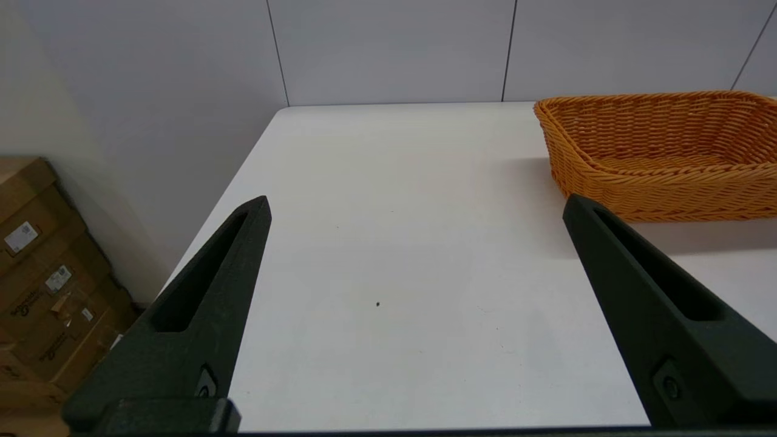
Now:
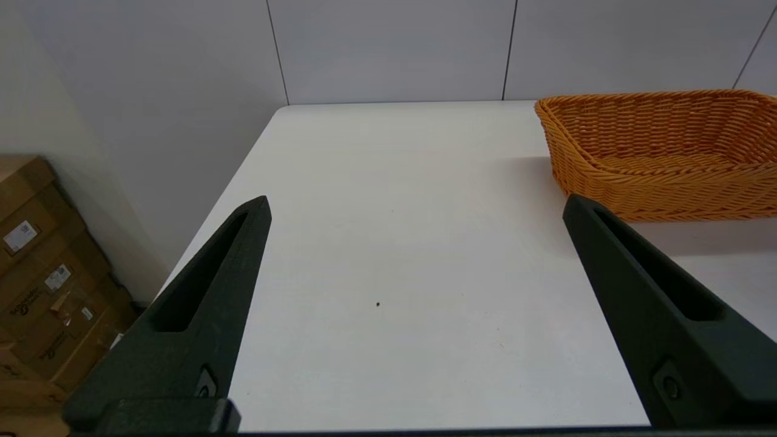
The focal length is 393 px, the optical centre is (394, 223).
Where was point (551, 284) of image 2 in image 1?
[550, 284]
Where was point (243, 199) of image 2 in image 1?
[243, 200]
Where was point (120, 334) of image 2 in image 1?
[120, 334]
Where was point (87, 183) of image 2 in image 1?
[87, 184]
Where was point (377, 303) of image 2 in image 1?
[377, 303]
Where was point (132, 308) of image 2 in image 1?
[132, 309]
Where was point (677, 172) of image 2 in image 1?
[675, 173]
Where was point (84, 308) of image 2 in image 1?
[84, 309]
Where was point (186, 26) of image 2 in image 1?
[186, 28]
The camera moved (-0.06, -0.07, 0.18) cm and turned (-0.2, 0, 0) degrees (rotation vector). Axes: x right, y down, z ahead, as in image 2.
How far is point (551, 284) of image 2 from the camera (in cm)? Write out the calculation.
Same point in image 1: (550, 284)
Lens distortion: small
Corrected for the turn = (550, 284) rotated by (0.2, 0, 0) degrees = (550, 283)
Shift in x = 550 - 551 = -1 px, too small to triangulate
Depth by eye ≈ 38.0 cm
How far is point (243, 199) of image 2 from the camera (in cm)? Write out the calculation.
Same point in image 1: (243, 200)
Lens distortion: small
Corrected for the turn = (243, 200) rotated by (0.2, 0, 0) degrees = (243, 199)
Shift in x = 243 - 243 = 0 px, too small to triangulate
Depth by eye ≈ 49.0 cm
